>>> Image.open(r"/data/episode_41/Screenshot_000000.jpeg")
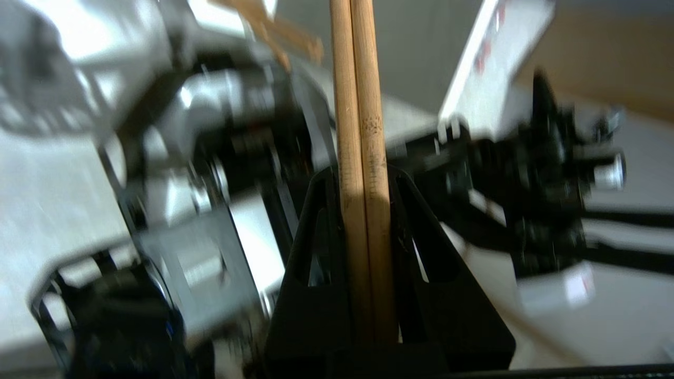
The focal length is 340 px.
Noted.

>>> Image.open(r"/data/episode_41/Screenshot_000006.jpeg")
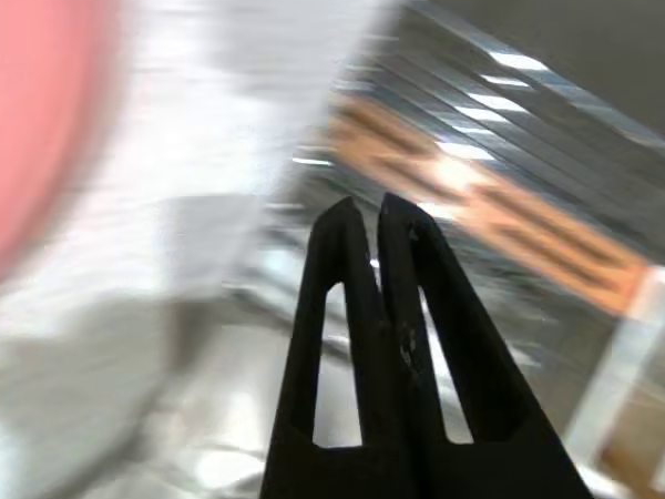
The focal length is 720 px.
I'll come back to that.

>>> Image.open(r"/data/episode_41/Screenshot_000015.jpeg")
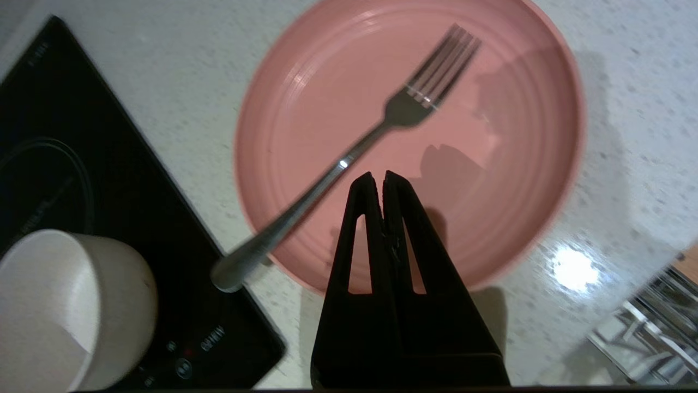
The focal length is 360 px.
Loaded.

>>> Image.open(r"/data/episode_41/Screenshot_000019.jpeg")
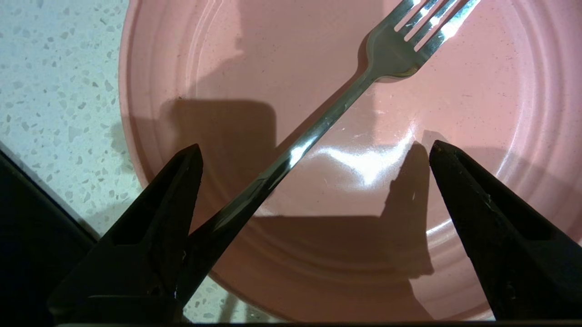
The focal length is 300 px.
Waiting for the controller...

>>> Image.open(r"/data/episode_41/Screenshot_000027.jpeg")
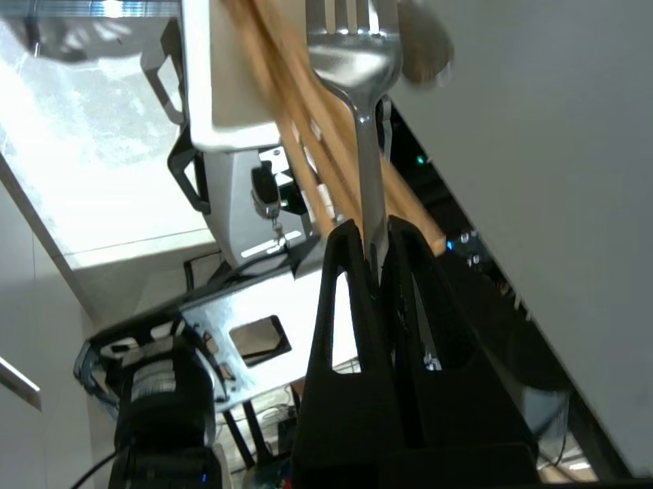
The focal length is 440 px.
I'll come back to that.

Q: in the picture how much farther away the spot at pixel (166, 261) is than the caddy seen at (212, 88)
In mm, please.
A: 956 mm
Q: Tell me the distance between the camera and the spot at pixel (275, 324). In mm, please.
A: 462 mm
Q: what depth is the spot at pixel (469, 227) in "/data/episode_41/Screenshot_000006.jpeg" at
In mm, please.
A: 503 mm
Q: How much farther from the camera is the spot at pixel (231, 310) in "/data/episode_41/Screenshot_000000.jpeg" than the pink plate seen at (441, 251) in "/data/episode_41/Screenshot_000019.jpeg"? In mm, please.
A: 344 mm
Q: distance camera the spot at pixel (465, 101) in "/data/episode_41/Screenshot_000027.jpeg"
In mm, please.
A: 211 mm
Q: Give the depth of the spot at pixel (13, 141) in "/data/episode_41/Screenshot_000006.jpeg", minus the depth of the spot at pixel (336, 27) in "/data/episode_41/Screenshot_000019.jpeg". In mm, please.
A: 83 mm
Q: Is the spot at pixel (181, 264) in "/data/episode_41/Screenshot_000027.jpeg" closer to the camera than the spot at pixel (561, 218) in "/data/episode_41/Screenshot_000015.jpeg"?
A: no
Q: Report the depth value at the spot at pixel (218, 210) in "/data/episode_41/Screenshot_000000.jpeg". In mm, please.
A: 468 mm
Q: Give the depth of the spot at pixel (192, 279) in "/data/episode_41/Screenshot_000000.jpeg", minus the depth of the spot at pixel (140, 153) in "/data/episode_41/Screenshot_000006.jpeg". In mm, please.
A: 236 mm
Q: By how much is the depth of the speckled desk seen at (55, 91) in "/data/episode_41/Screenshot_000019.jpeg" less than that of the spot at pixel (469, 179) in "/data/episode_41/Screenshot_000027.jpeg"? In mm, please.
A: 79 mm
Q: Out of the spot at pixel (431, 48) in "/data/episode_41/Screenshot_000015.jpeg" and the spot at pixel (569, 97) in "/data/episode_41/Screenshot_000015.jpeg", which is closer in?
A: the spot at pixel (569, 97) in "/data/episode_41/Screenshot_000015.jpeg"
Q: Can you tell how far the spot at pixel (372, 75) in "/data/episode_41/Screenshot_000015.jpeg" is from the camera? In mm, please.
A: 218 mm
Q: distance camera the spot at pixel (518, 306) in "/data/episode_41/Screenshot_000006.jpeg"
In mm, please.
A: 506 mm
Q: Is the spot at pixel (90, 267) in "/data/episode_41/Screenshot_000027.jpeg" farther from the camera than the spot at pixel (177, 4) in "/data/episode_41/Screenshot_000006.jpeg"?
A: yes
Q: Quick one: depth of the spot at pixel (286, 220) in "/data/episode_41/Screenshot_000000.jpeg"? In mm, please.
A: 512 mm
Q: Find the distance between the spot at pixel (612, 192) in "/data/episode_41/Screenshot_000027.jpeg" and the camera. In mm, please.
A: 155 mm
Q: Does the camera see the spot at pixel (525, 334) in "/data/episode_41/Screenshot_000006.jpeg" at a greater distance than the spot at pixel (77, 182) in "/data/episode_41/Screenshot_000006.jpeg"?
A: yes
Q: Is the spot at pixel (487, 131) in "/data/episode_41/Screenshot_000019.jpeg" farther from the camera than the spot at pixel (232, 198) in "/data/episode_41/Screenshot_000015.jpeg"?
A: no
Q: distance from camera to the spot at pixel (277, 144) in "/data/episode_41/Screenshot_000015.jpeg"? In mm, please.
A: 235 mm
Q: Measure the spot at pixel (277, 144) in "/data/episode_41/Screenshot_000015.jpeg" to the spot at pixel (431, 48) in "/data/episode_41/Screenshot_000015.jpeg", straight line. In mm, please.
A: 112 mm
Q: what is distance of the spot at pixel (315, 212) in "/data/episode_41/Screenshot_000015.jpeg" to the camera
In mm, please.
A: 217 mm
